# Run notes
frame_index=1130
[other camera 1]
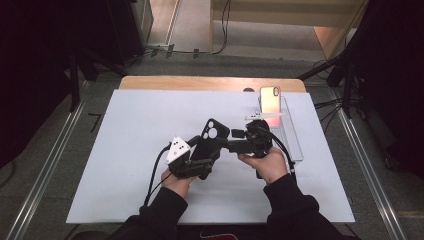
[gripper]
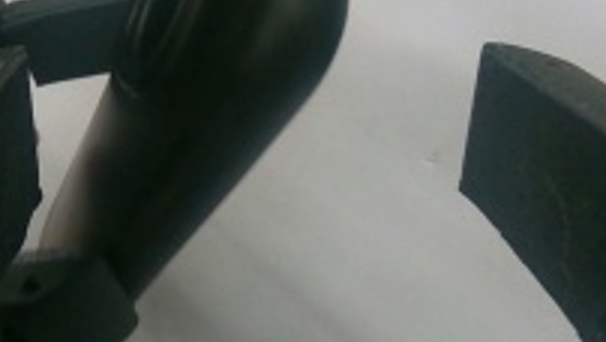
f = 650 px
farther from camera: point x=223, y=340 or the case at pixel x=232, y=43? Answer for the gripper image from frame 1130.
point x=223, y=340
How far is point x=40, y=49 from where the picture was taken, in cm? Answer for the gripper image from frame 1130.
16.4cm
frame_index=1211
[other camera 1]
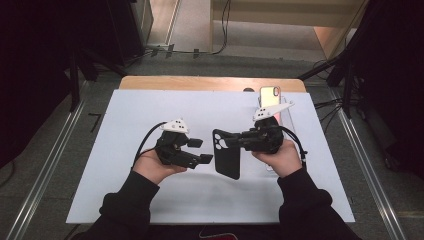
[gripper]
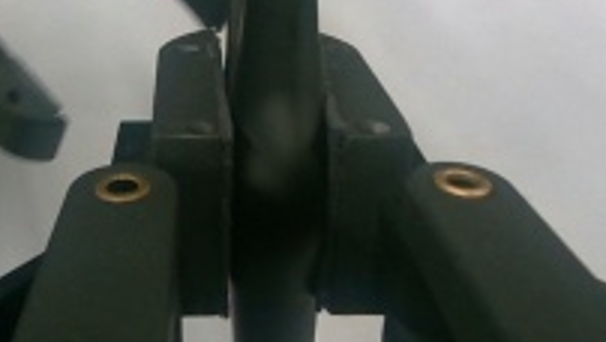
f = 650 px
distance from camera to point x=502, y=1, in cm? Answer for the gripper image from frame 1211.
32.3cm
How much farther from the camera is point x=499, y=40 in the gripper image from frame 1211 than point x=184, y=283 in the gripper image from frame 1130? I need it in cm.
6.4cm
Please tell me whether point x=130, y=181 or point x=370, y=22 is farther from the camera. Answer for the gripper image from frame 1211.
point x=370, y=22
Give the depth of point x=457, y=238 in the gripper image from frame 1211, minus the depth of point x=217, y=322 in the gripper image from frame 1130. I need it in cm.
-16.9cm
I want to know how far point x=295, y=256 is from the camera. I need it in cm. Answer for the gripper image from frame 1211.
8.6cm
